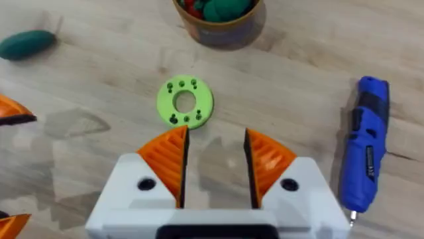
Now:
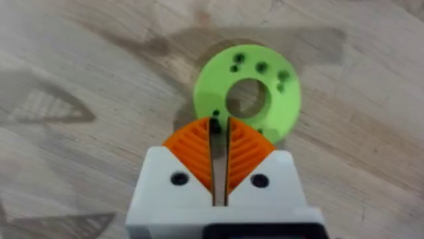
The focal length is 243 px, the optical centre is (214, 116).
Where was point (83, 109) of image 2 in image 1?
[104, 124]
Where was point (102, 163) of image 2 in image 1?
[114, 154]
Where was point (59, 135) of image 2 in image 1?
[91, 140]
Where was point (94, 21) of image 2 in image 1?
[110, 80]
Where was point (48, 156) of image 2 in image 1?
[84, 153]
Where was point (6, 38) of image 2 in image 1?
[68, 94]
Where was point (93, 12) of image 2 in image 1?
[110, 76]
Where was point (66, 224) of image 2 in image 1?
[92, 197]
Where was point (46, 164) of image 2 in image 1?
[83, 159]
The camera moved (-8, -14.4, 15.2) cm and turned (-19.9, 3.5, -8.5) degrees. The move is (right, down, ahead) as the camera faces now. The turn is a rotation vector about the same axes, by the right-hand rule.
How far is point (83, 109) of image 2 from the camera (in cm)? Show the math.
In image 1: (104, 124)
Lens distortion: small
With the camera's turn undone = (104, 124) rotated by (19.9, -3.5, 8.5) degrees = (84, 16)
Parallax in y = 16 - 109 = -93 px
Pixels from centre = 16 - 116 = -100 px
Depth = (focal length · move down - pixels from centre · move ahead) / parallax = (243 · (-14.4) - (-100) · 15.2) / (-93) = (-3499.2 - (-1520)) / (-93) = -1979.2 / (-93) = 21.3 cm
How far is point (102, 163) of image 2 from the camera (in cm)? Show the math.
In image 1: (114, 154)
Lens distortion: small
With the camera's turn undone = (114, 154) rotated by (19.9, -3.5, 8.5) degrees = (96, 52)
Parallax in y = 52 - 163 = -111 px
Pixels from centre = 52 - 116 = -64 px
Depth = (focal length · move down - pixels from centre · move ahead) / parallax = (243 · (-14.4) - (-64) · 15.2) / (-111) = (-3499.2 - (-972.8)) / (-111) = -2526.4 / (-111) = 22.8 cm
